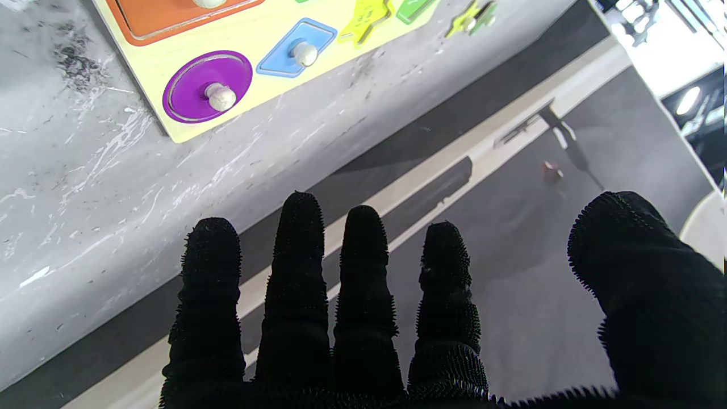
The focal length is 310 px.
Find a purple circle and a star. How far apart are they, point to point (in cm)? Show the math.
Purple circle: at (223, 67), depth ≈ 15.4 cm
Star: at (372, 20), depth ≈ 20.7 cm
Offset across the image ≈ 9.4 cm
Depth offset = 20.7 - 15.4 = 5.3 cm
Distance = sqrt(offset across the image^2 + depth offset^2) = sqrt(9.4^2 + 5.3^2) = 10.8 cm
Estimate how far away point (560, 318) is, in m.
0.640
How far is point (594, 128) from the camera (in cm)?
78.4
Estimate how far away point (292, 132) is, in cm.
28.9
